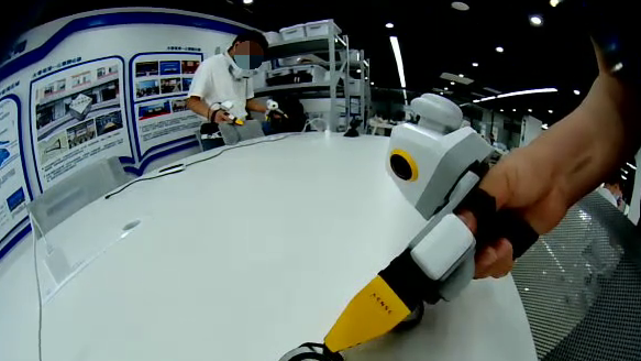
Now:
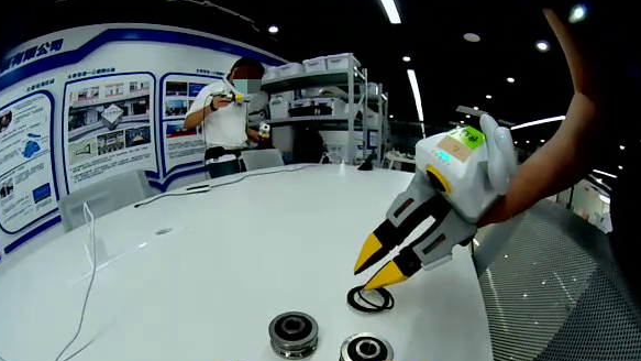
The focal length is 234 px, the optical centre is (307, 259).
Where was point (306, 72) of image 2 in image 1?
[283, 40]
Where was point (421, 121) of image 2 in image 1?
[403, 88]
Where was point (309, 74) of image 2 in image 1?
[287, 42]
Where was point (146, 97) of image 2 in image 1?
[115, 81]
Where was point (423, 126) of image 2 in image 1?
[405, 92]
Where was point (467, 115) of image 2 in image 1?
[452, 81]
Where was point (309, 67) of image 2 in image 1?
[287, 35]
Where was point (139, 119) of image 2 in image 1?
[108, 105]
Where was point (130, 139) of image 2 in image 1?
[101, 126]
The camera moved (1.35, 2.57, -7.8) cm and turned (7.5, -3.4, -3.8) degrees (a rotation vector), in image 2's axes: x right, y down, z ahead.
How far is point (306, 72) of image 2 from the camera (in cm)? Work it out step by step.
In image 1: (283, 40)
Lens distortion: too large to triangulate
Depth: about 204.7 cm
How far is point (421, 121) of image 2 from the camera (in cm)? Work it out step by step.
In image 1: (403, 88)
Lens distortion: too large to triangulate
Depth: about 476.3 cm
